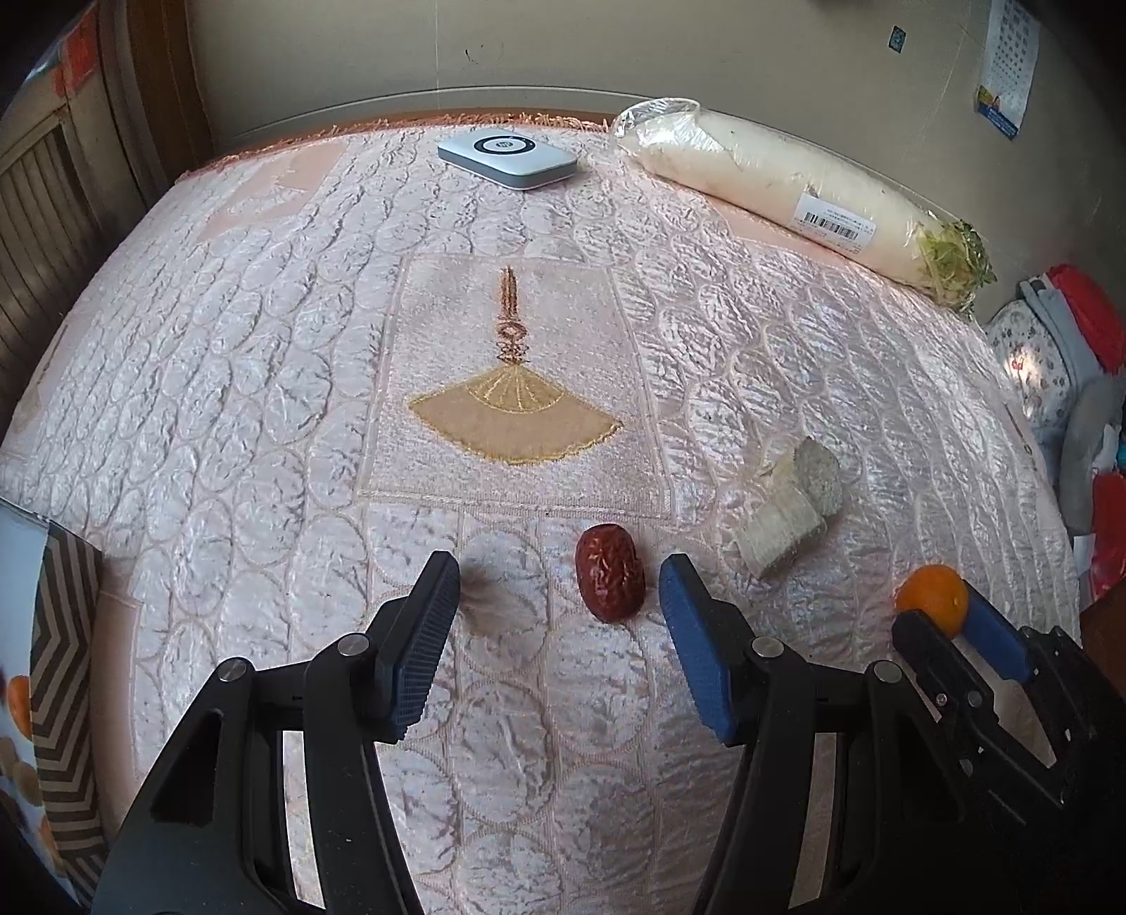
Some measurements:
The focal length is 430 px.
the red date major axis length ... 2.9 cm.
true width of the red date ... 1.9 cm.
